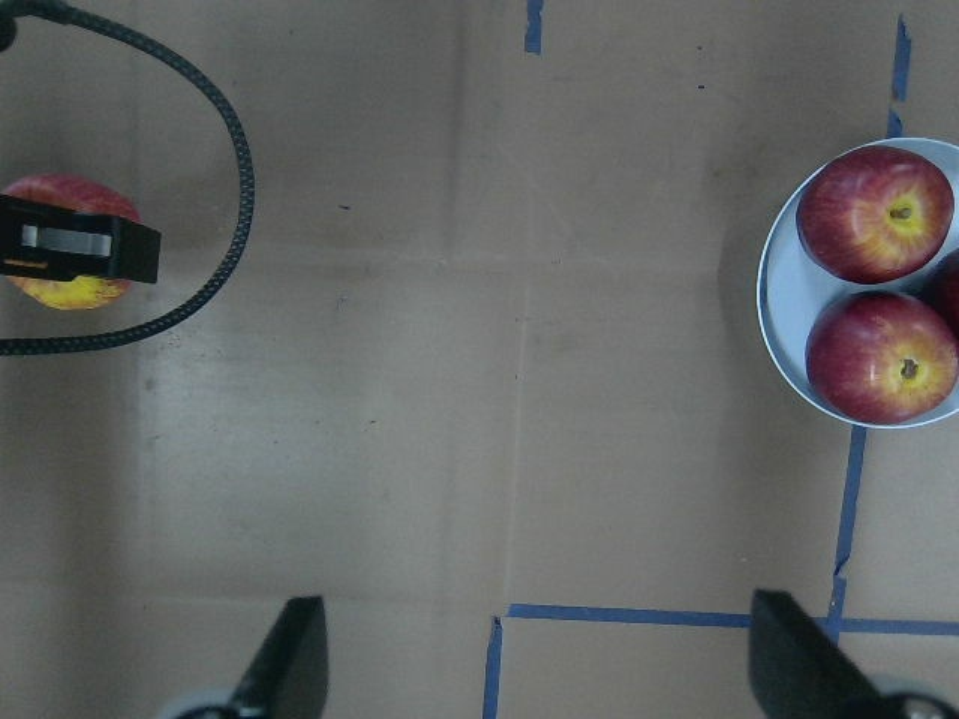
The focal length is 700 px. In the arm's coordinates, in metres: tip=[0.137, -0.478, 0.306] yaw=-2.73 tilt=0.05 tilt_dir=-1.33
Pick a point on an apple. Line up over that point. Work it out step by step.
Apple: at (874, 216)
Going straight down, the gripper lands at: (498, 419)
Error right in the image ≈ 0.207 m
Error up in the image ≈ 0.117 m
Image right, in the arm's axes = (cos(yaw), sin(yaw)) = (cos(-2.73), sin(-2.73)) = (-0.916, -0.400)
Image up, in the arm's axes = (-sin(yaw), cos(yaw)) = (0.400, -0.916)
Move = error right × image right + error up × image up = 0.207 × (-0.916, -0.400) + 0.117 × (0.400, -0.916) = (-0.143, -0.190) m
New position = tip + move = (0.137, -0.478) + (-0.143, -0.190) = (-0.006, -0.668) m
Length of the move = √((-0.143)² + (-0.190)²) = 0.238 m
Lined up before moving (within 0.02 m)? 0.238 ≥ 0.02, so no
